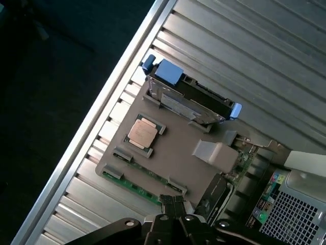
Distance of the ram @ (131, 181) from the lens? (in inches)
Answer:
14.4 inches
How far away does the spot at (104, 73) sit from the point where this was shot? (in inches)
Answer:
48.9 inches
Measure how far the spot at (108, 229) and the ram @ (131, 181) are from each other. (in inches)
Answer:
11.0 inches
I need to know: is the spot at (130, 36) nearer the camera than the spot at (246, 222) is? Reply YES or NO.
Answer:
NO
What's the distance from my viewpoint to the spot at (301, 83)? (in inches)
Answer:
15.4 inches
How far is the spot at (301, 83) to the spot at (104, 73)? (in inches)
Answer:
42.8 inches
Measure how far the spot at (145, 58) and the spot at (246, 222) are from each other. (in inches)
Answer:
13.9 inches
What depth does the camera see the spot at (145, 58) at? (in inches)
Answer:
15.1 inches
